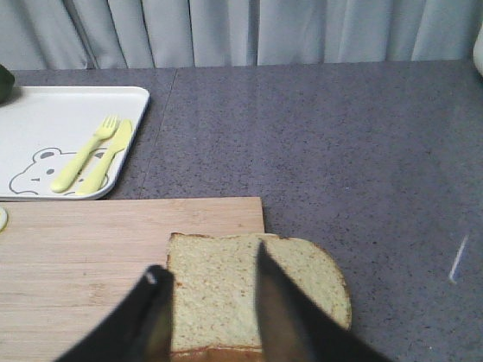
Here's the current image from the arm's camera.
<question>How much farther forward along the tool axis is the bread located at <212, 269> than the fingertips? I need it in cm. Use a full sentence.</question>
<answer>Only counting the approach direction, the bread located at <212, 269> is forward of the fingertip plane by 20.0 centimetres.</answer>
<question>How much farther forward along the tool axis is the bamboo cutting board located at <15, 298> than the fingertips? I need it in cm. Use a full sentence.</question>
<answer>Only counting the approach direction, the bamboo cutting board located at <15, 298> is forward of the fingertip plane by 19.7 centimetres.</answer>
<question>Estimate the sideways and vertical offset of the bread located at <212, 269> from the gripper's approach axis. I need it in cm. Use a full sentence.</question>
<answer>The alignment correction needed for the bread located at <212, 269> in the tool frame is 0.3 centimetres right and 12.1 centimetres down.</answer>
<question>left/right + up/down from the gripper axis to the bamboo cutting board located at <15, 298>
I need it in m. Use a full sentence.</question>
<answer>The alignment correction needed for the bamboo cutting board located at <15, 298> in the tool frame is 0.160 metres left and 0.148 metres down.</answer>
